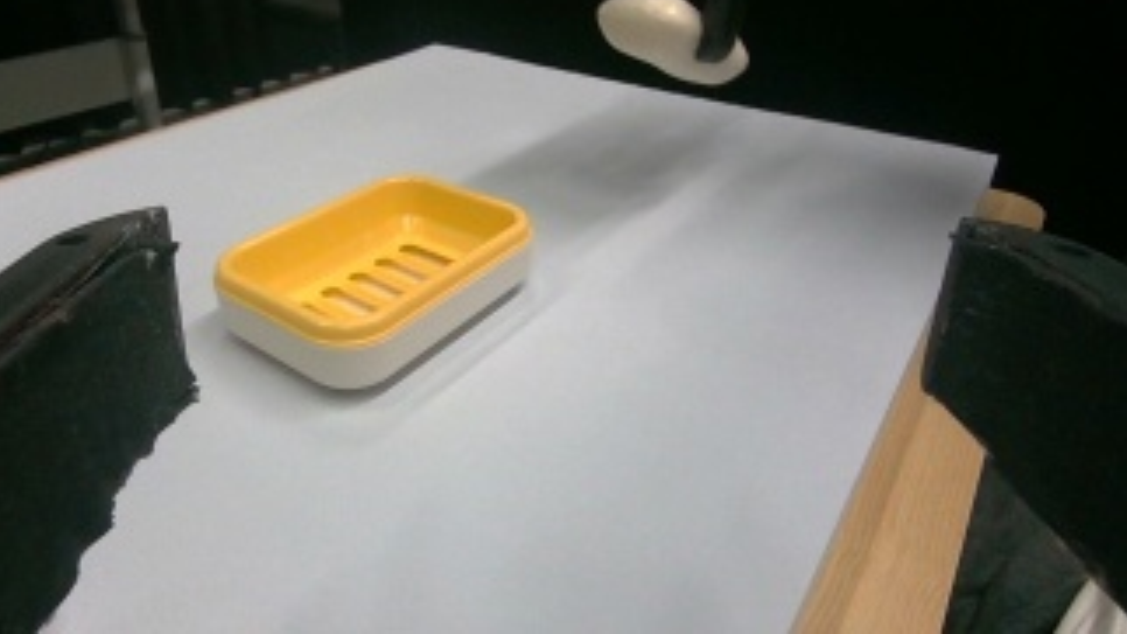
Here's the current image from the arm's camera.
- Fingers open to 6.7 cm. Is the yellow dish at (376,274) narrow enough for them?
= nope
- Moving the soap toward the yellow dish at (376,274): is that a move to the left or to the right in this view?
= left
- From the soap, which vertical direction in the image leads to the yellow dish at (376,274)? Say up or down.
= down
